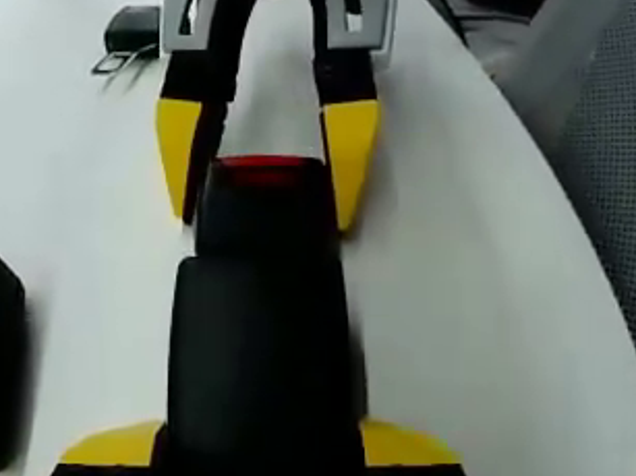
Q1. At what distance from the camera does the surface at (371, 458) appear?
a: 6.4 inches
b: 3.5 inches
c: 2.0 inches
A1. b

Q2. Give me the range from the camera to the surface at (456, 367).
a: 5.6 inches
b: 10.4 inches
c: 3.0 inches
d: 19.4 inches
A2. a

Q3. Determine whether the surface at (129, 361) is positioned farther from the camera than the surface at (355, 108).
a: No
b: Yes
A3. a

